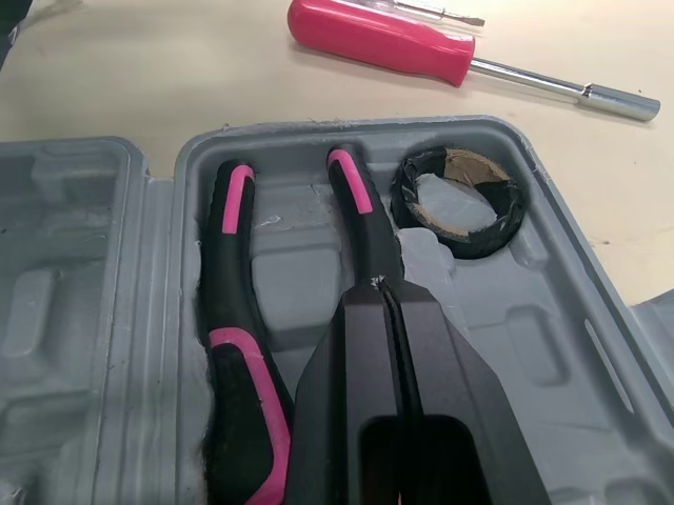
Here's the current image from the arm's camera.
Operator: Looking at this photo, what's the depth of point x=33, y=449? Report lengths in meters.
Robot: Approximately 0.100 m
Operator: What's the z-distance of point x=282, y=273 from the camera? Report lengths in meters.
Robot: Approximately 0.128 m
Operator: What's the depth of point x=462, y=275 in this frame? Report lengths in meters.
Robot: Approximately 0.135 m
